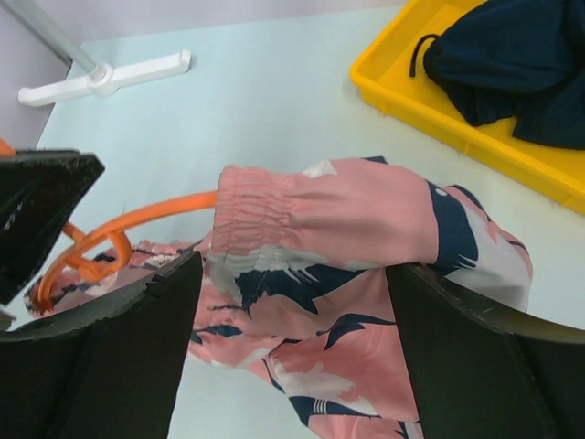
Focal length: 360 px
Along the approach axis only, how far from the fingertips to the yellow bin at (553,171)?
The yellow bin: 195 mm.
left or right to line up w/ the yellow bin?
From what I can see, right.
